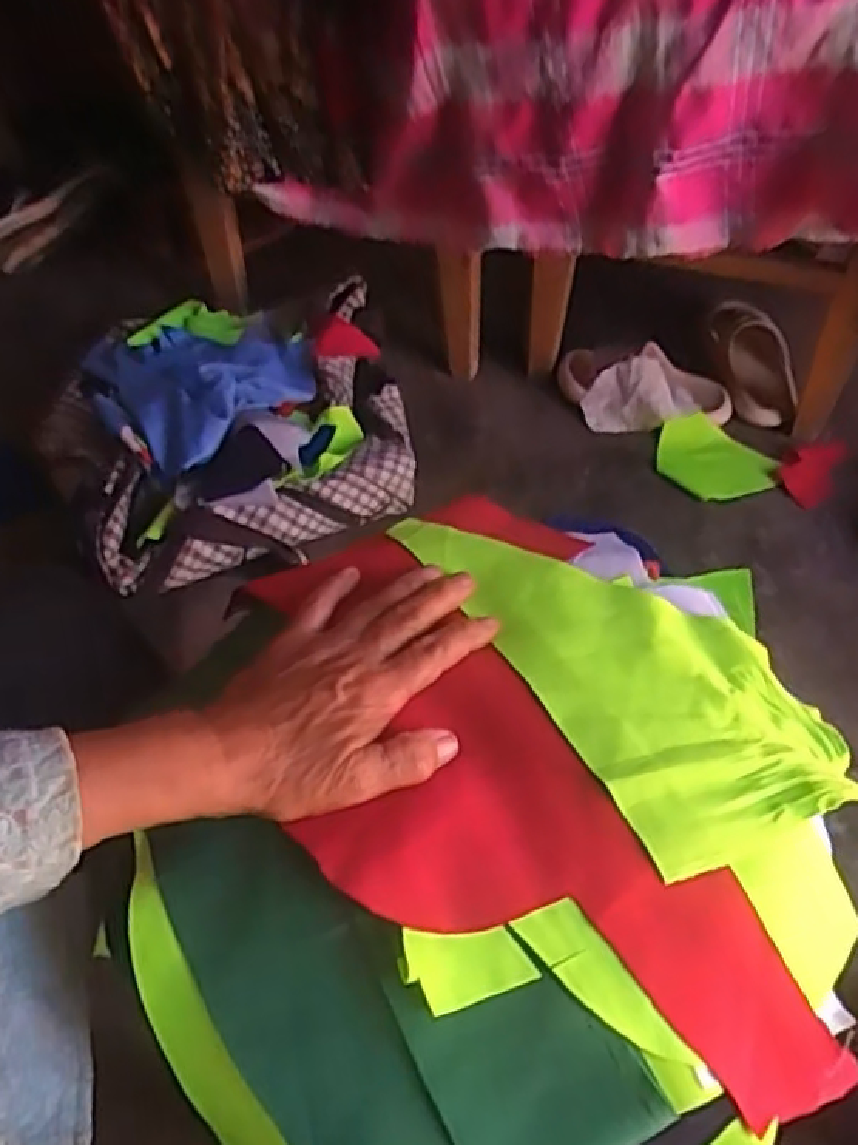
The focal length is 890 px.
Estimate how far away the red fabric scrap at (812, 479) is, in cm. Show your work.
Opposite edges: (842, 442), (799, 506)
Actual size across the view ≈ 9.7 cm
Apparent size = √((842 - 799)² + (506 - 442)²) = 77 px
Depth = focal length × actual size / apparent size = 890 × 9.7 / 77 = 112.1 cm
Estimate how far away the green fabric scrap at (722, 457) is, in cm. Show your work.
Opposite edges: (664, 423), (768, 490)
Actual size across the view ≈ 15.9 cm
Apparent size = √((768 - 664)² + (490 - 423)²) = 124 px
Depth = focal length × actual size / apparent size = 890 × 15.9 / 124 = 114.1 cm
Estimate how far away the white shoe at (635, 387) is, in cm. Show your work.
Opposite edges: (564, 397), (720, 383)
Actual size across the view ≈ 20.8 cm
Apparent size = √((720 - 564)² + (397 - 383)²) = 157 px
Depth = focal length × actual size / apparent size = 890 × 20.8 / 157 = 117.9 cm
